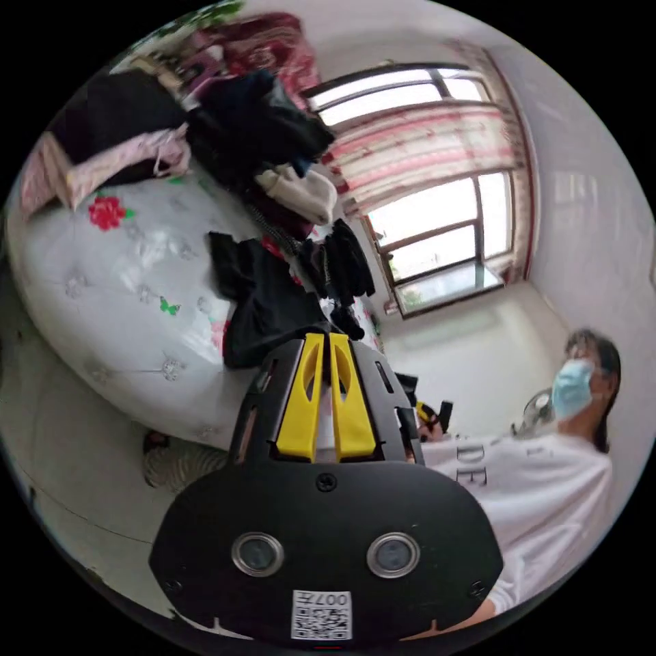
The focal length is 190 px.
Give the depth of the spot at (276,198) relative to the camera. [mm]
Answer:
443 mm
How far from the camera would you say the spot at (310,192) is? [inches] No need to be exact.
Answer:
19 in
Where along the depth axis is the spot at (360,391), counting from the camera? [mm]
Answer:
82 mm
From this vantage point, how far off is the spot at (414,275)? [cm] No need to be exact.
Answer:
207 cm
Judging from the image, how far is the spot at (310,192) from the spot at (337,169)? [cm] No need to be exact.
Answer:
107 cm
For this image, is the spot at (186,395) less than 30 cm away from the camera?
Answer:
yep
